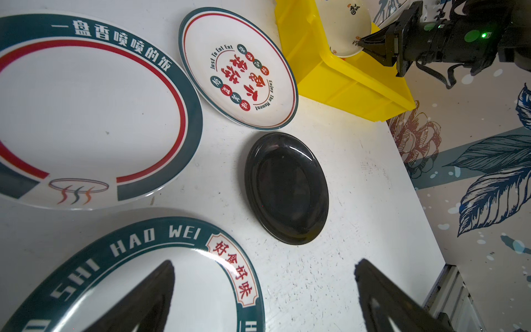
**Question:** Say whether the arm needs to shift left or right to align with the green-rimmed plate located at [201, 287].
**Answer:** Left

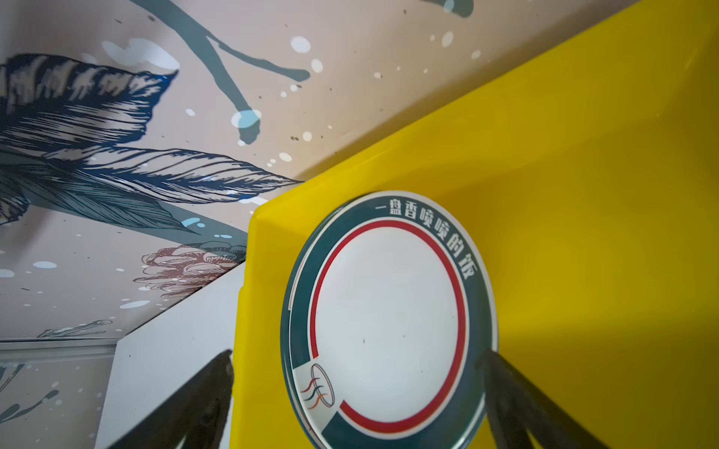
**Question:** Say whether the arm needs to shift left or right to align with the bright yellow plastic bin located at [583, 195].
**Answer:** Right

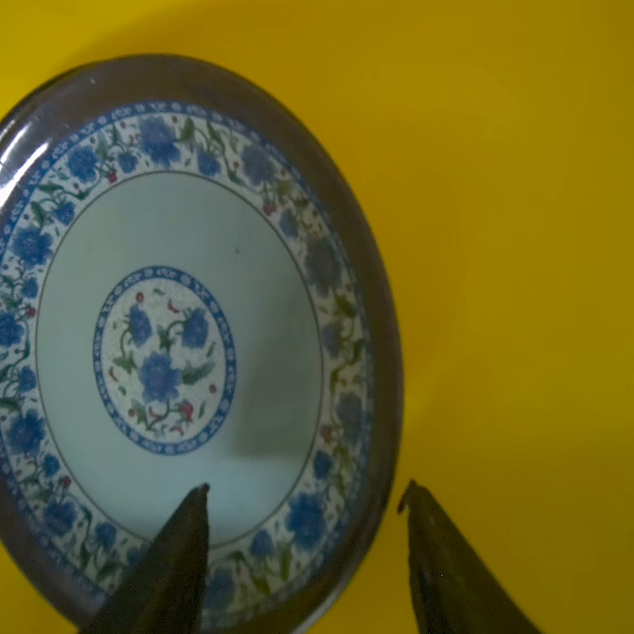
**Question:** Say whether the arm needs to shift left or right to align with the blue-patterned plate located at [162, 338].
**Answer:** Left

